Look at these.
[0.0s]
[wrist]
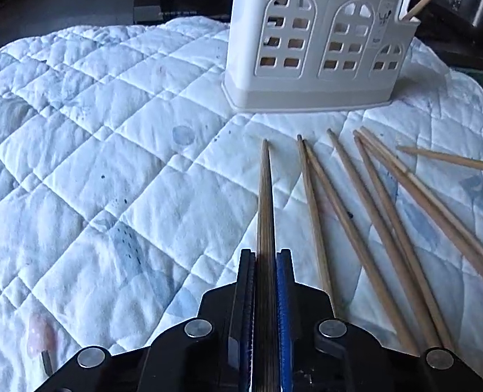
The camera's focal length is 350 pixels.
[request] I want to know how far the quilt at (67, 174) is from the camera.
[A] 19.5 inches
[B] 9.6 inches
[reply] [B] 9.6 inches
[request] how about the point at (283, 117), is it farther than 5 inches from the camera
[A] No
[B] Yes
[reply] [B] Yes
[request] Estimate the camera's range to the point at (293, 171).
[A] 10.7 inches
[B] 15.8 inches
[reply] [A] 10.7 inches
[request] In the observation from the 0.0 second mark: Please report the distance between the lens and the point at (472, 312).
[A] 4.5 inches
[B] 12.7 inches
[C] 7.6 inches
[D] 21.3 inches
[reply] [C] 7.6 inches
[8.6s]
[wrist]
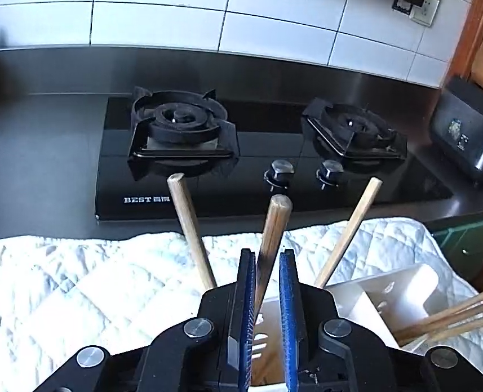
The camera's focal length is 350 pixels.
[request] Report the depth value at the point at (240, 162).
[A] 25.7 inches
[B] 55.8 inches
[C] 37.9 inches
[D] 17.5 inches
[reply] [A] 25.7 inches
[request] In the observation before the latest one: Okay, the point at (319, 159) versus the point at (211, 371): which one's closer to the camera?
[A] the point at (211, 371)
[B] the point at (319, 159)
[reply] [A] the point at (211, 371)
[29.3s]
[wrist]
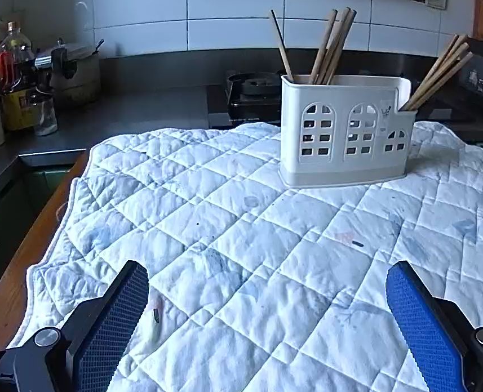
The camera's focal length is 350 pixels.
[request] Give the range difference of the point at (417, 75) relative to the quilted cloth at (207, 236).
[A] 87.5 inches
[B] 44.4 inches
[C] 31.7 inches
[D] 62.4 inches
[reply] [C] 31.7 inches
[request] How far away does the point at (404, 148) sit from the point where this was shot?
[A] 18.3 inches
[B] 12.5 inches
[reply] [A] 18.3 inches
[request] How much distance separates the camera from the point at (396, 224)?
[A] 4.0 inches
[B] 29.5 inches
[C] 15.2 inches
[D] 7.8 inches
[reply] [C] 15.2 inches
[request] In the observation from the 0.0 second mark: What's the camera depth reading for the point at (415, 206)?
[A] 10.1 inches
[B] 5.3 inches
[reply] [A] 10.1 inches
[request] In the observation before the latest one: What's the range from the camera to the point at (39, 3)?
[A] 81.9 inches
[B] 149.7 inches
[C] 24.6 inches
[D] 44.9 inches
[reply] [C] 24.6 inches
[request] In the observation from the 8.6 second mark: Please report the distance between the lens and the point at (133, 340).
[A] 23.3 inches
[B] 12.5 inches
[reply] [B] 12.5 inches
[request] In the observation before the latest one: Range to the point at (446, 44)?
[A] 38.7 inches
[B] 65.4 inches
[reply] [A] 38.7 inches
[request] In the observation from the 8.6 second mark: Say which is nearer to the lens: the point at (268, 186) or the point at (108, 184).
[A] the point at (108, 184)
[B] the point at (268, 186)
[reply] [A] the point at (108, 184)
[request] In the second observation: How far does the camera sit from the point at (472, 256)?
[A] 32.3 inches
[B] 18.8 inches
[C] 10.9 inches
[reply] [A] 32.3 inches
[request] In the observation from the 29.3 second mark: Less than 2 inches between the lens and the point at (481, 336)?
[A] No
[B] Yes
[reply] [A] No
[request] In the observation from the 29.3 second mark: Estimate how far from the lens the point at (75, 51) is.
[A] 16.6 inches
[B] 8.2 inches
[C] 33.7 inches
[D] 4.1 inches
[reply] [C] 33.7 inches
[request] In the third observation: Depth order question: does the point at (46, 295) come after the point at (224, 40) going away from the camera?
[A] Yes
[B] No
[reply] [B] No
